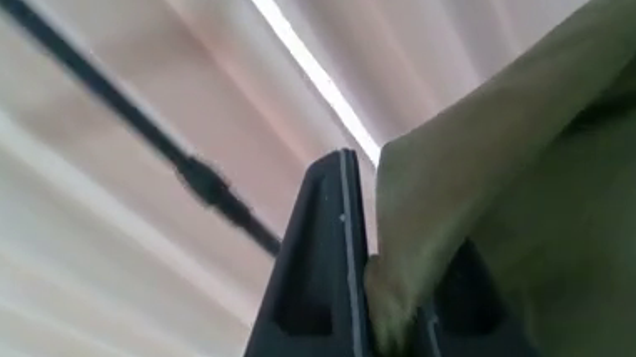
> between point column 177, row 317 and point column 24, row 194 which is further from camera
Point column 177, row 317.
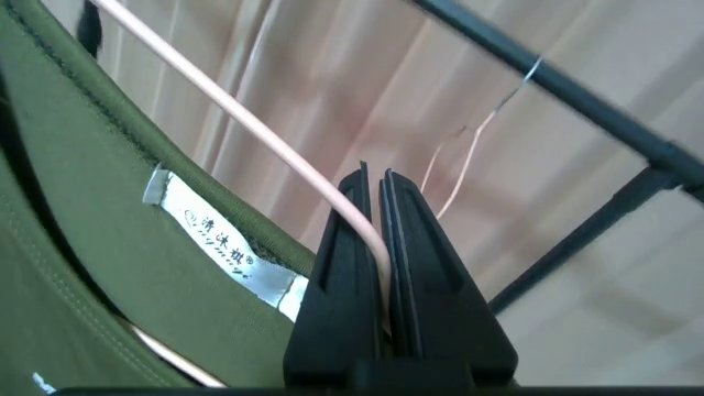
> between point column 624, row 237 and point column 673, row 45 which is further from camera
Point column 624, row 237.
